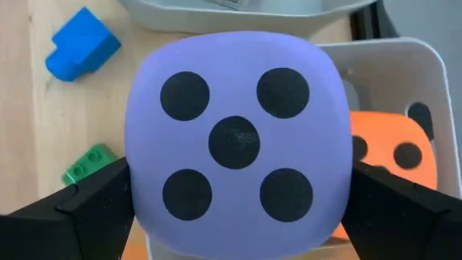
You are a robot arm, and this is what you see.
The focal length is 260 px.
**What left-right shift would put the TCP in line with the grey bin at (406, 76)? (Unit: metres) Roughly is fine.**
Right 0.14 m

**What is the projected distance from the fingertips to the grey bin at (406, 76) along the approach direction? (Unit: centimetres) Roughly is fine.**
9 cm

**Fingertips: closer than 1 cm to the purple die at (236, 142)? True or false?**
False

